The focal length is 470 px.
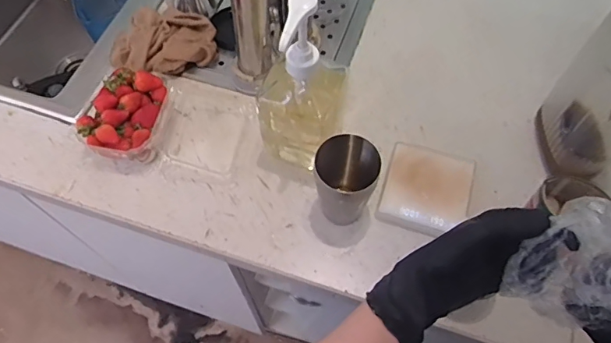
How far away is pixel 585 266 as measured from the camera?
336 millimetres

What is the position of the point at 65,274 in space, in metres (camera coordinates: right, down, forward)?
(-0.695, 0.300, 1.360)

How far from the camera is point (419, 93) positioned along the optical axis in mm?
752

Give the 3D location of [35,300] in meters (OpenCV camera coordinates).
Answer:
(-0.765, 0.366, 1.329)

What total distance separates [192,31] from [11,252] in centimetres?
102.6

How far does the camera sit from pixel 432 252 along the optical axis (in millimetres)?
382

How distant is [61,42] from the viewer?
1.214 m

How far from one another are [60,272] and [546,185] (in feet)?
4.291

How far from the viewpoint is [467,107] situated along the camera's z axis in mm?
742

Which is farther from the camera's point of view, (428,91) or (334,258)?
(428,91)

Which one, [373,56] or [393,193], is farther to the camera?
[373,56]

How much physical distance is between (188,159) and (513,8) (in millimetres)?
622

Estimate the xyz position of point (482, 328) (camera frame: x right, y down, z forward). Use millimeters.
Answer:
(224, 199, 593)

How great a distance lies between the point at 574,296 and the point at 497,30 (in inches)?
23.49

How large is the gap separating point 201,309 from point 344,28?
779 mm

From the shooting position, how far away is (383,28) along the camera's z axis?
81.8cm

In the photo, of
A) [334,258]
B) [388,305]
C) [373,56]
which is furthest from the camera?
[373,56]

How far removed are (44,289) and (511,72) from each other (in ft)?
4.351

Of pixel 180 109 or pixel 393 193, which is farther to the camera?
pixel 180 109

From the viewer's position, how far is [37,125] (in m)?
0.732

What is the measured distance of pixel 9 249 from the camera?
4.555 feet

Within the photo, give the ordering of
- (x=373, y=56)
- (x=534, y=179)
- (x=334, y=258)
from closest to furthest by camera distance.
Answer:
(x=334, y=258)
(x=534, y=179)
(x=373, y=56)

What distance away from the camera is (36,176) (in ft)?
2.272
